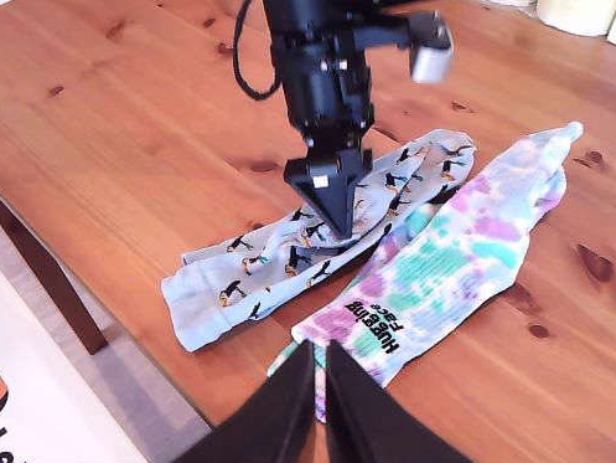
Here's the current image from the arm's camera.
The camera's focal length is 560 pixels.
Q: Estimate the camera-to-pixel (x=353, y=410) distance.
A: 0.095 m
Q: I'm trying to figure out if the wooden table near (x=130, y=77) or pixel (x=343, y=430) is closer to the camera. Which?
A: pixel (x=343, y=430)
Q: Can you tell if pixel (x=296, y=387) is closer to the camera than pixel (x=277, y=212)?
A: yes
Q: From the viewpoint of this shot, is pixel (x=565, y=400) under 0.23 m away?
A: no
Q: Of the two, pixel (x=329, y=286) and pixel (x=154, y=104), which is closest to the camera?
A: pixel (x=329, y=286)
